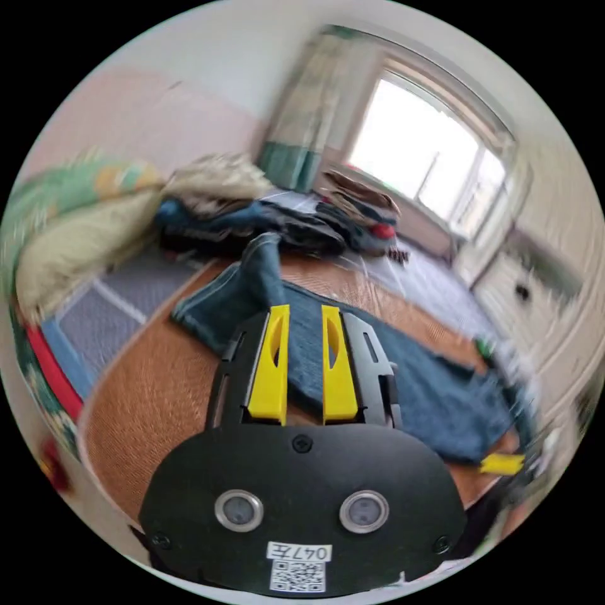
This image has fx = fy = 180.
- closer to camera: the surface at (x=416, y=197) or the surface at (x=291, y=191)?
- The surface at (x=291, y=191)
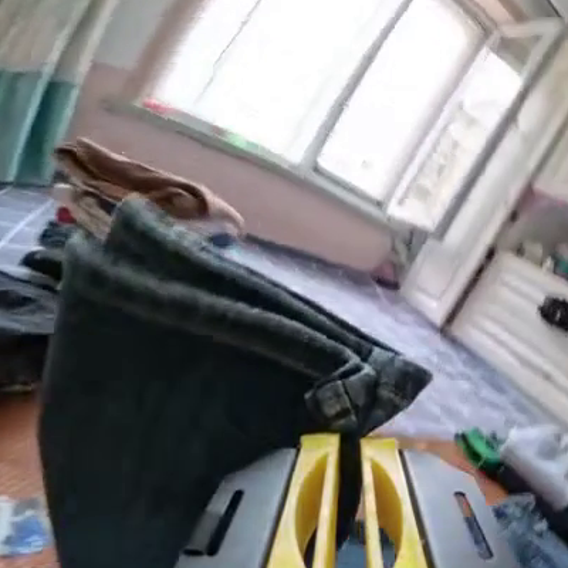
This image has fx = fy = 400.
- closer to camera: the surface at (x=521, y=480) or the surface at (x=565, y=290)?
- The surface at (x=521, y=480)
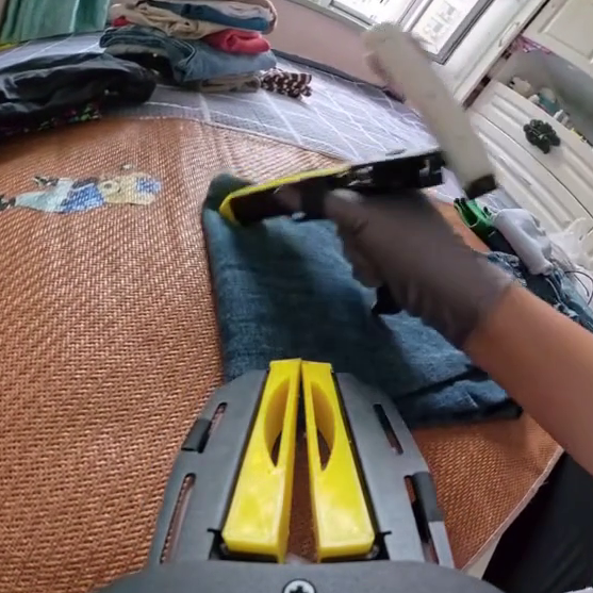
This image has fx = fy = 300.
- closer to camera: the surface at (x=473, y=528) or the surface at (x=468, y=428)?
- The surface at (x=473, y=528)
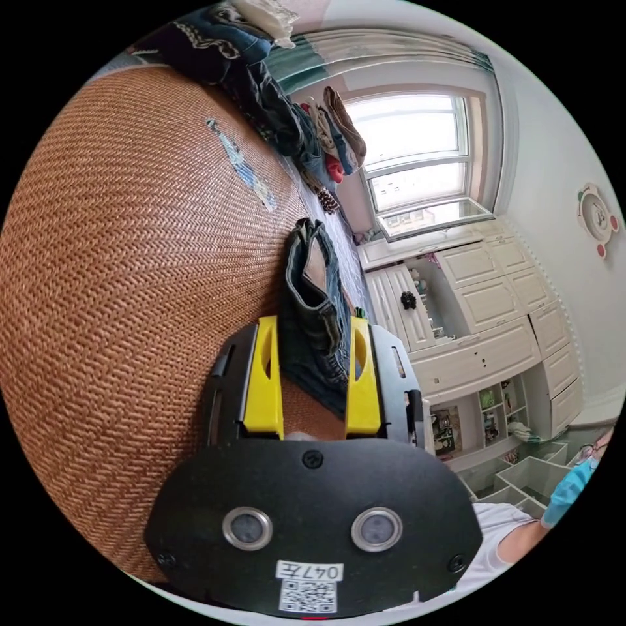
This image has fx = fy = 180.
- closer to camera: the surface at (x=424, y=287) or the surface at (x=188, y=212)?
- The surface at (x=188, y=212)
